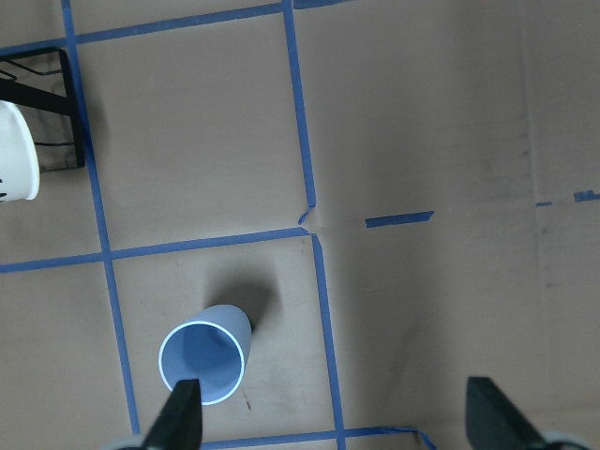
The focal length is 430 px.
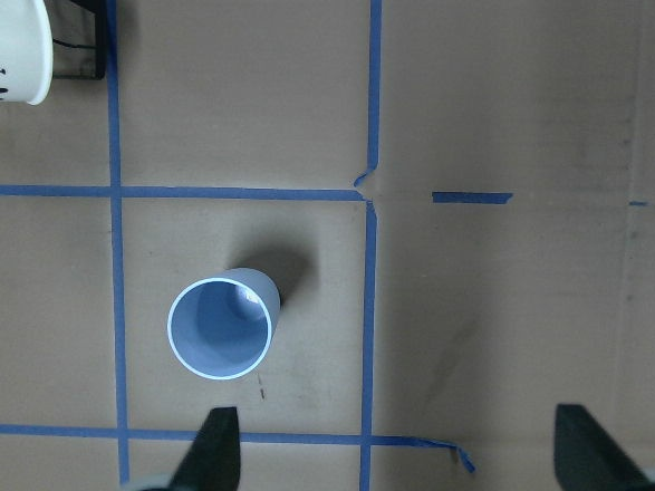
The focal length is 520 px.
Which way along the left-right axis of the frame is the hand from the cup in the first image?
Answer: right
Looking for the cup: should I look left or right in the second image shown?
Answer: left
